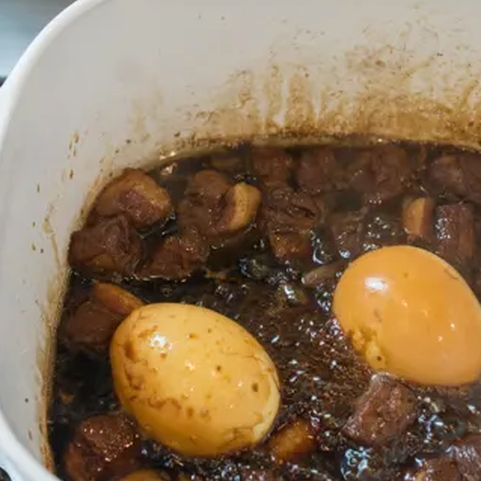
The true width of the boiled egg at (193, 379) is 4 cm.
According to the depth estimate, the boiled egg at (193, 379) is 48 cm from the camera.
